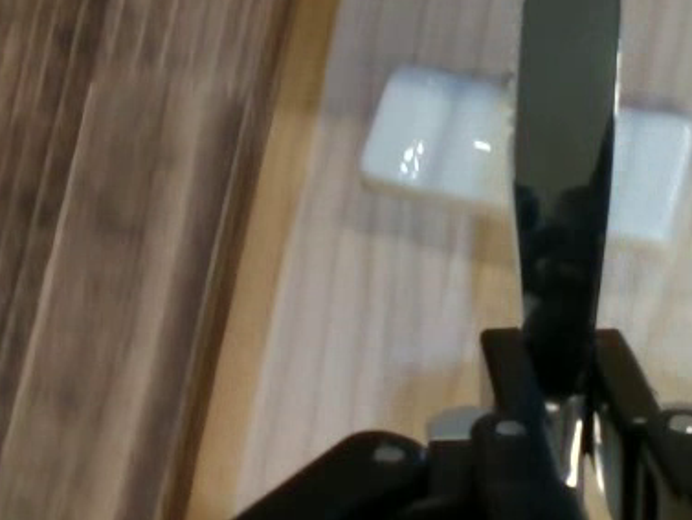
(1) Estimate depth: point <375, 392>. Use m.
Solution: 0.397
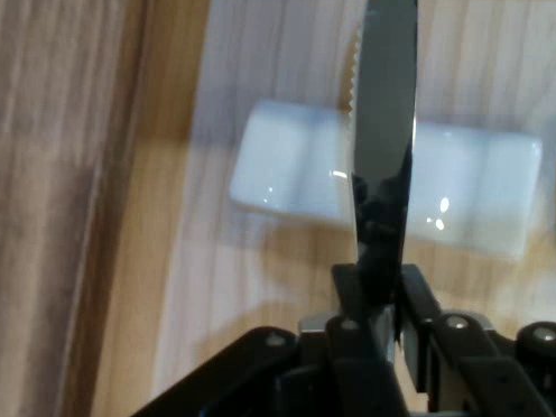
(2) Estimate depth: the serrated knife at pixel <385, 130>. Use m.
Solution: 0.146
